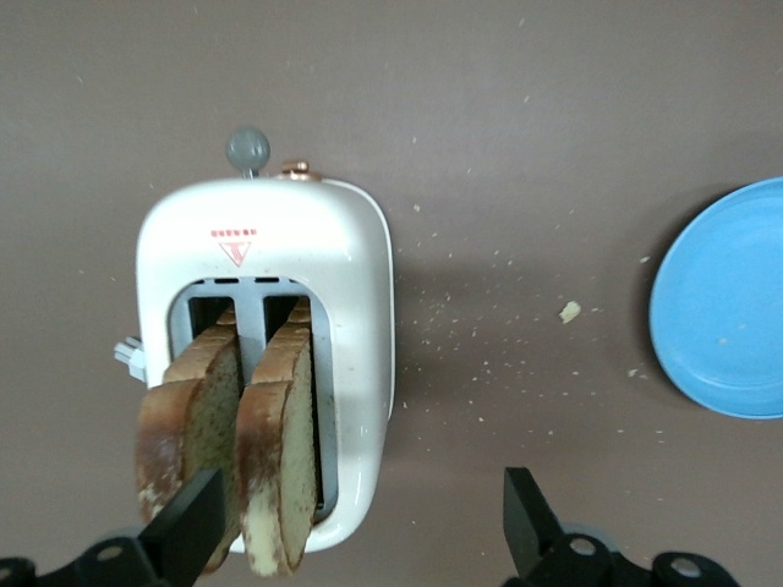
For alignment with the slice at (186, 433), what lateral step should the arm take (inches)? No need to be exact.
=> Roughly 3 in to the left for the slice at (186, 433).
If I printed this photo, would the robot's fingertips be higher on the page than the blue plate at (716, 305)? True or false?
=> False.
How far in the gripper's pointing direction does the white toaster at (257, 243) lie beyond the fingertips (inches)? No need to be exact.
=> About 3 in.
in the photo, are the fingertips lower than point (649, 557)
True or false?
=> False.
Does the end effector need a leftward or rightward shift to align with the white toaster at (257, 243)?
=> Left, as far as I can tell.
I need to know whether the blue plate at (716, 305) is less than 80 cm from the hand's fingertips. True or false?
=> true
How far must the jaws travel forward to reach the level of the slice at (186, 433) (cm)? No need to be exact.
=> 3 cm along the approach axis.
